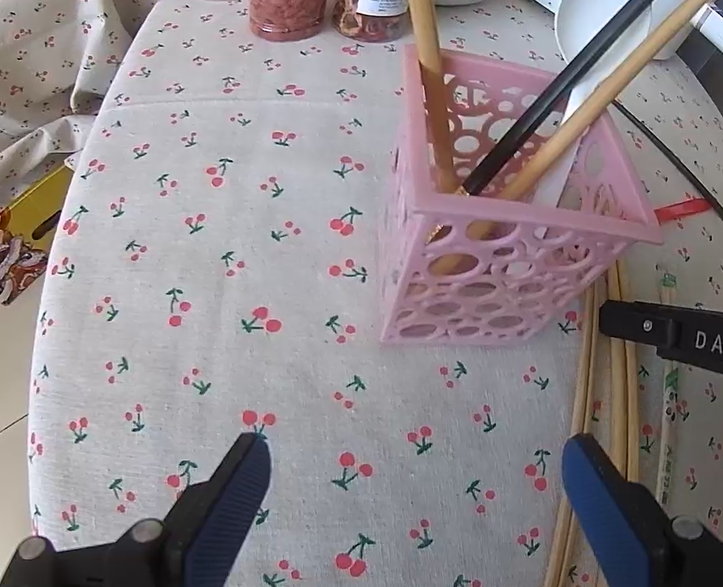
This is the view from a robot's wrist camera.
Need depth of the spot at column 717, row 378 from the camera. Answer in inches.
About 7.7 in.
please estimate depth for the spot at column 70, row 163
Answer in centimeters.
About 43.5 cm.
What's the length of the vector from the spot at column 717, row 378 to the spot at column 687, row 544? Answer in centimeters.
About 20.9 cm.
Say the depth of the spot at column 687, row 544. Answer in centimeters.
About 5.4 cm.
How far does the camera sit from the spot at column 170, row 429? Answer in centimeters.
About 16.3 cm.
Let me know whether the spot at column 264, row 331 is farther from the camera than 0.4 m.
No.
